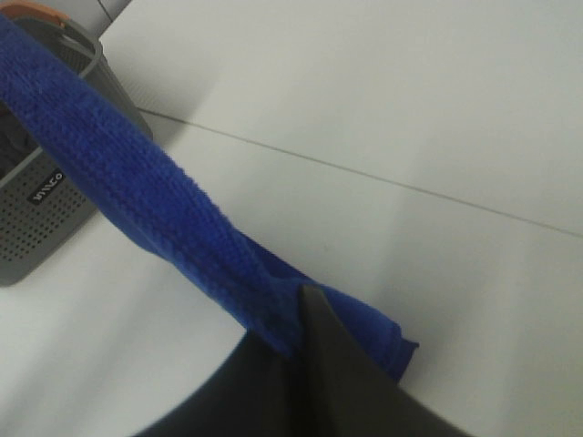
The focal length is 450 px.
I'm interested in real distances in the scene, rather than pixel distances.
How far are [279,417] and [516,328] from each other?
52.2 cm

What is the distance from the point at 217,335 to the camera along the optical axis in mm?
571

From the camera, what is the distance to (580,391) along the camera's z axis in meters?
0.47

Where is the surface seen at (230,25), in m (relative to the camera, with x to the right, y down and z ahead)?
(-0.111, -0.321, 0.829)

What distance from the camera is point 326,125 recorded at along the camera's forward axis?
68.7 cm

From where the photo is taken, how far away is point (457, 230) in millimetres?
575

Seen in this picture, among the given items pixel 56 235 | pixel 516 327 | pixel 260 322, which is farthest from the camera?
pixel 56 235

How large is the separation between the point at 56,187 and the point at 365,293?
0.42 meters

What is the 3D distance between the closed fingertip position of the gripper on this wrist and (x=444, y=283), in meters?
0.47

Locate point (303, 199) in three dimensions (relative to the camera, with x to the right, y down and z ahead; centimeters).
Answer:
(1.7, -0.4, 63.7)

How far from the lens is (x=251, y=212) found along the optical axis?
64.4cm

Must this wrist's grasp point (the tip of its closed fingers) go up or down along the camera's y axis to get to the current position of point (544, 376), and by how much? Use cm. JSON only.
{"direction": "down", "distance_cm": 15.2}

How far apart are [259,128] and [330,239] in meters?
0.22

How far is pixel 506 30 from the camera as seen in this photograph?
702 millimetres

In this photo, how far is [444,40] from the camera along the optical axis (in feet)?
2.35

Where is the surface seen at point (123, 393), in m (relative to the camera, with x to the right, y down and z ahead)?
(-0.205, 0.233, 0.561)

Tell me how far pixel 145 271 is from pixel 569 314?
20.65 inches

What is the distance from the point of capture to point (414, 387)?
1.652 feet

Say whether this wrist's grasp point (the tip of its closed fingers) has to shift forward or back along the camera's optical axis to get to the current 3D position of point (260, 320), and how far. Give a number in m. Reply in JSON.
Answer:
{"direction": "back", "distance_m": 0.024}

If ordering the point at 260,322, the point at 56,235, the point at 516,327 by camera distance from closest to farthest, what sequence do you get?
the point at 260,322 < the point at 516,327 < the point at 56,235

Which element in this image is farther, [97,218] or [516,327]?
[97,218]

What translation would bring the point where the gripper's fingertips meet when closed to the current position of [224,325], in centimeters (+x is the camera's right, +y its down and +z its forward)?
(-8.5, 12.3, 45.5)

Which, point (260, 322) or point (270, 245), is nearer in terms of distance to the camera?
point (260, 322)

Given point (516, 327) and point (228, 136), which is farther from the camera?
point (228, 136)

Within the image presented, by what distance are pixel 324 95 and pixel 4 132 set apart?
504mm

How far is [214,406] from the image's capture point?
2.64 inches

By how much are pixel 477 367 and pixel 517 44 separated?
0.47 m
